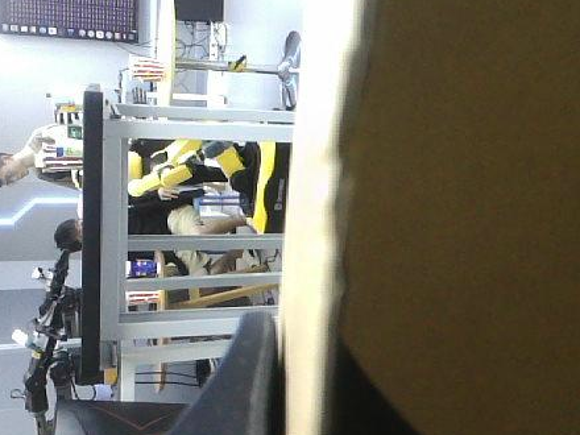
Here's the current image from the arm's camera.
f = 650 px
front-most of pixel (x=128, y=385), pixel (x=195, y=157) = pixel (x=128, y=385)
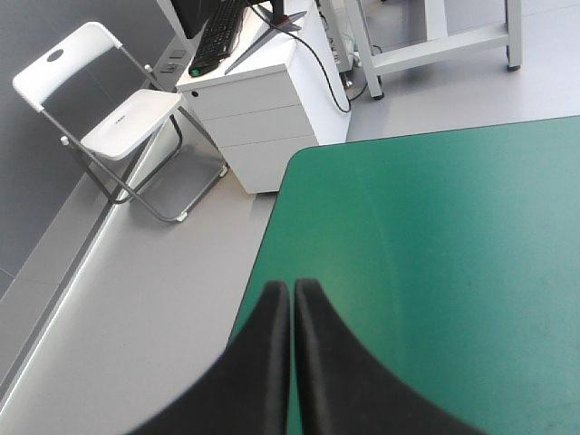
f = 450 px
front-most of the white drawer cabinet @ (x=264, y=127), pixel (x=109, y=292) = the white drawer cabinet @ (x=264, y=127)
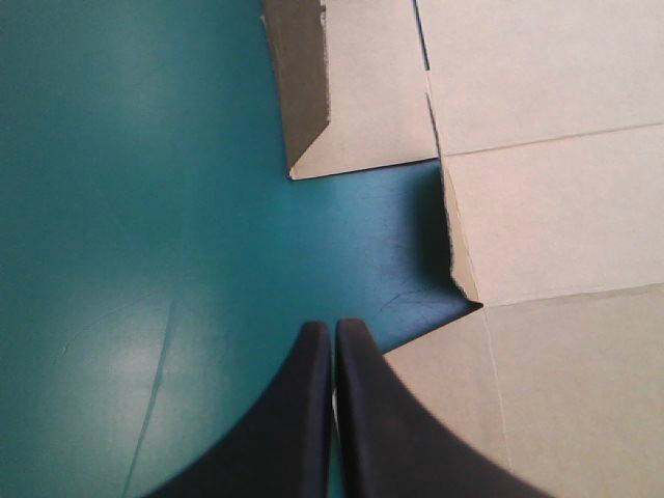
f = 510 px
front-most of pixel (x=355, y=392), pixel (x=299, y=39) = pixel (x=355, y=392)
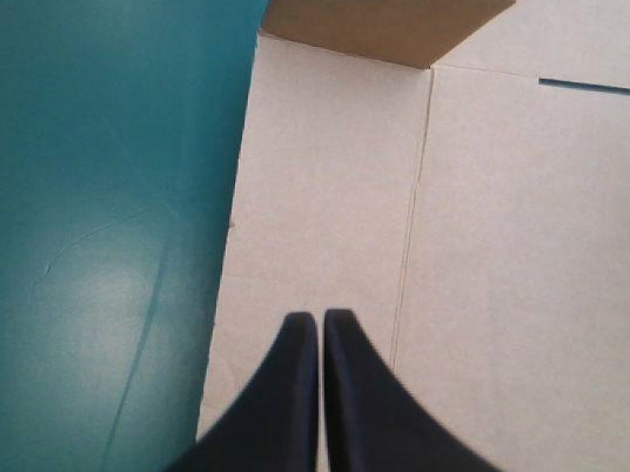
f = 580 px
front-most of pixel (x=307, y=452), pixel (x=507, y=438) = pixel (x=307, y=452)
